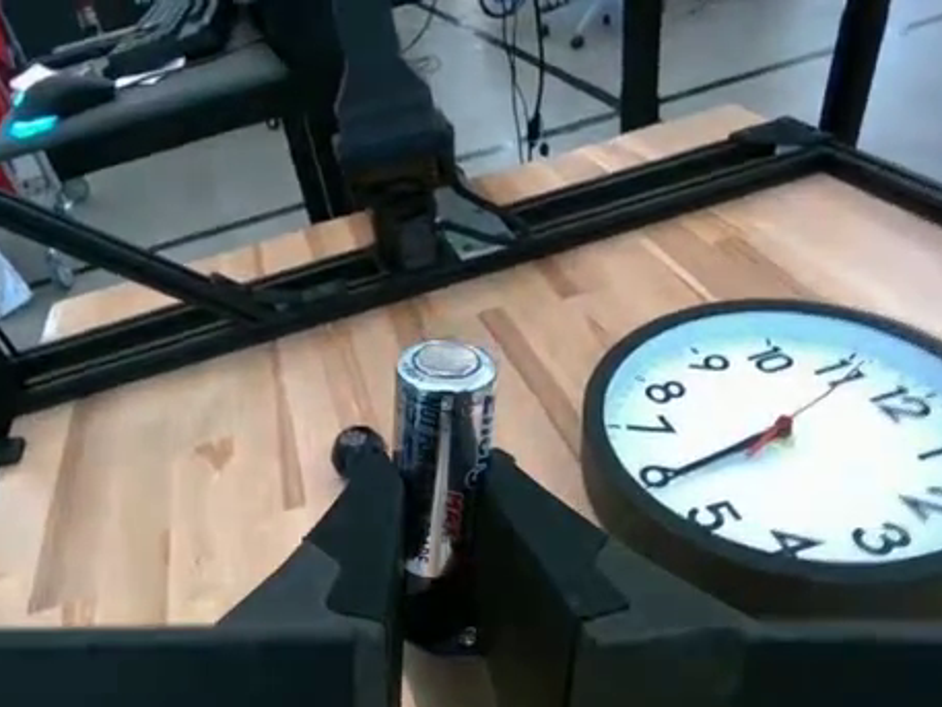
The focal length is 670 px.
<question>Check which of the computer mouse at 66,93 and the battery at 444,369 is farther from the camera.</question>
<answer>The computer mouse.</answer>
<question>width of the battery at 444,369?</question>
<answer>Approximately 0.5 inches.</answer>
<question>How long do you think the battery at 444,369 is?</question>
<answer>Approximately 1.4 inches.</answer>
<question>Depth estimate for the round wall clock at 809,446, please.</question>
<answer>Approximately 13.6 inches.</answer>
